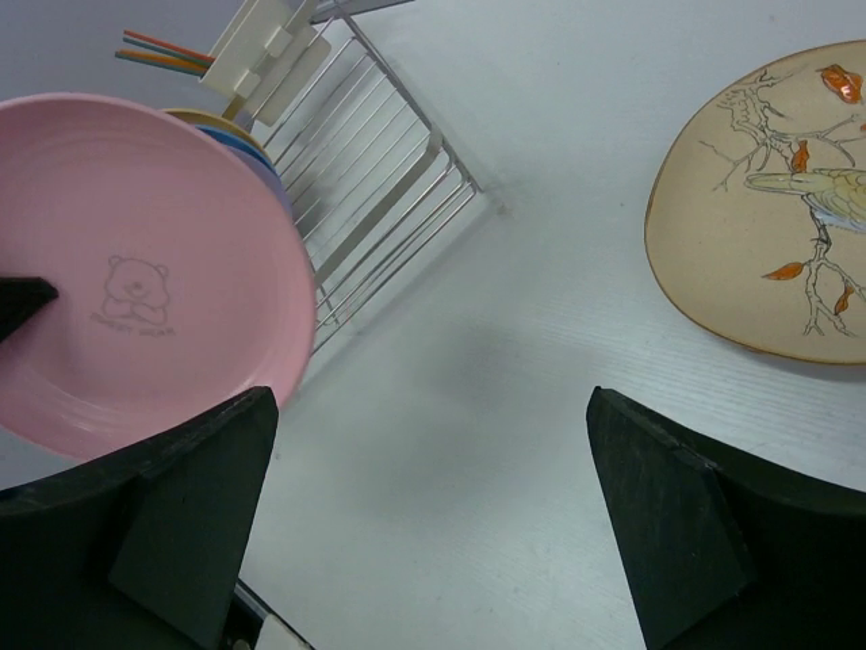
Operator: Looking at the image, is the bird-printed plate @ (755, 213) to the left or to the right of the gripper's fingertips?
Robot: right
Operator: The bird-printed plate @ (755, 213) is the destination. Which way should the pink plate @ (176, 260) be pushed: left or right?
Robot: right
